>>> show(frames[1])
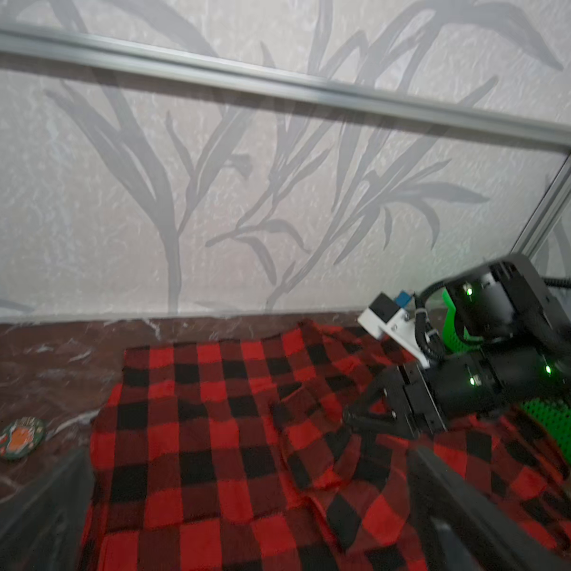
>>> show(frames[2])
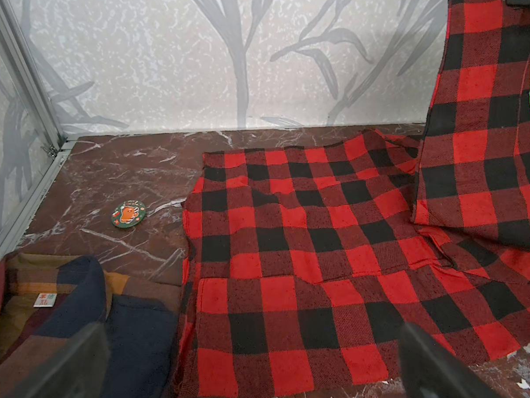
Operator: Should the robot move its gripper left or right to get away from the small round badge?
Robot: right
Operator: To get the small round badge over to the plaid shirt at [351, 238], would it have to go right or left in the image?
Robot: right
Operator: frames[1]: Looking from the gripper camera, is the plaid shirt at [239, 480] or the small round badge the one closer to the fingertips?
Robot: the plaid shirt
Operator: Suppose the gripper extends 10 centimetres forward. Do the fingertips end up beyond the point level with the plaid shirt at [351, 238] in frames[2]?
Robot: no
